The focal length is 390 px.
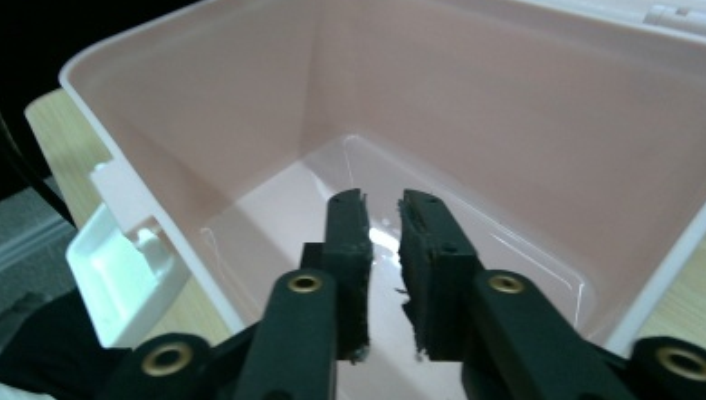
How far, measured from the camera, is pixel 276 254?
0.243m

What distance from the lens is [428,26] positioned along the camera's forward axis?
19.6cm

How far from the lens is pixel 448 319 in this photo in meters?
0.076

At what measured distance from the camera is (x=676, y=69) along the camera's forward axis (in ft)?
0.419

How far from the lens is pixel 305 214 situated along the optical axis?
0.858 ft

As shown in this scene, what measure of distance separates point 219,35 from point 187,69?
0.025 m

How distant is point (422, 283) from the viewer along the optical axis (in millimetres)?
79

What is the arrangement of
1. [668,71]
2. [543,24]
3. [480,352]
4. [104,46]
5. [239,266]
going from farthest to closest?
[239,266]
[104,46]
[543,24]
[668,71]
[480,352]

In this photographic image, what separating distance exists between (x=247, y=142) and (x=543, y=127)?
173mm

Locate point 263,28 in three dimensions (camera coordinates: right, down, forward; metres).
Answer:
(-0.050, -0.097, 0.219)

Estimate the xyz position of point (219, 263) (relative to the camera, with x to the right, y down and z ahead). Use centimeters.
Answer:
(-8.3, 3.9, 24.3)

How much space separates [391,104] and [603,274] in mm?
152

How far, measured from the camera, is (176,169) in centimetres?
22.8

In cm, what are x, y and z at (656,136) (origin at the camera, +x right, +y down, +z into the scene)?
(10.8, -2.3, 14.0)

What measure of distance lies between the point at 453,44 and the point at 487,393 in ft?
0.551

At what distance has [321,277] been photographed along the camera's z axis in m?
0.071

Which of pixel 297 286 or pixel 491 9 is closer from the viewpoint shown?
pixel 297 286

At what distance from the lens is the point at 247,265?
0.240m

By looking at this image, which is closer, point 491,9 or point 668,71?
point 668,71

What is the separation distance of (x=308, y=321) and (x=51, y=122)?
1.442ft

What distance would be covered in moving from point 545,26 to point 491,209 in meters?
0.110

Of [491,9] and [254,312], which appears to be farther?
[254,312]

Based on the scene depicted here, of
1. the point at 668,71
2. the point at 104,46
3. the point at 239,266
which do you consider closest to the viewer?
the point at 668,71
